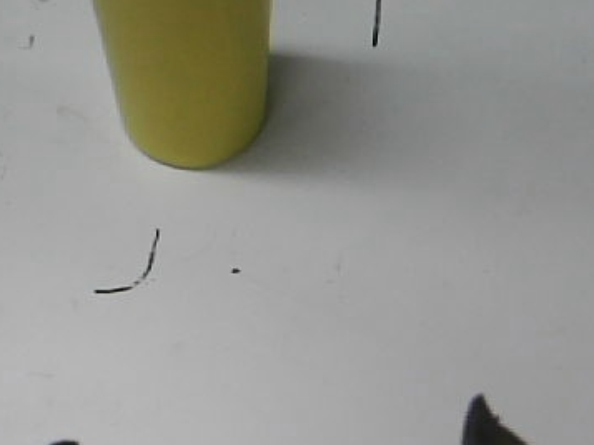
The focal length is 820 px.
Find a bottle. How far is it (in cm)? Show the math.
Position in the image: (173, 15)
Edges: (100, 30), (270, 30)
Span in the image = 270 - 100 = 170 px
Physical span ~ 5.9 cm
Distance from the camera = focal length * physical span / span in the image = 820 * 5.9 / 170 = 28.5 cm
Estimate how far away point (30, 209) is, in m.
0.34
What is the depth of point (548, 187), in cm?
35.2
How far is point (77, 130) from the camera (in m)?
0.35
